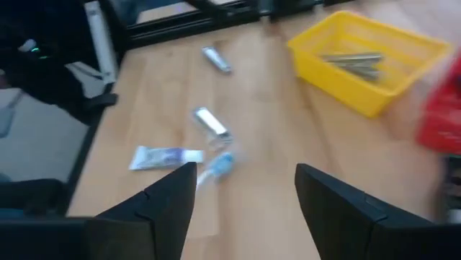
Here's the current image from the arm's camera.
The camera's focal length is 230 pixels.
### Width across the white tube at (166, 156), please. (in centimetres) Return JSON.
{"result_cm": 2.6}

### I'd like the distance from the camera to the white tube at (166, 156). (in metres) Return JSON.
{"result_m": 0.292}

